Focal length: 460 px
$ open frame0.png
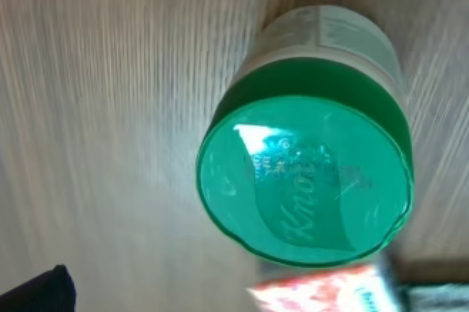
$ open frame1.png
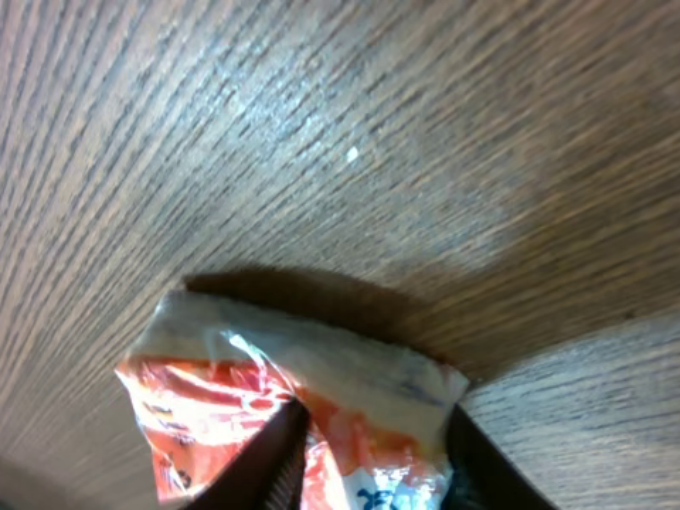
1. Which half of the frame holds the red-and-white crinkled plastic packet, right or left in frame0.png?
right
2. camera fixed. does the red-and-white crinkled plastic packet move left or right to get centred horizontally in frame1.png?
right
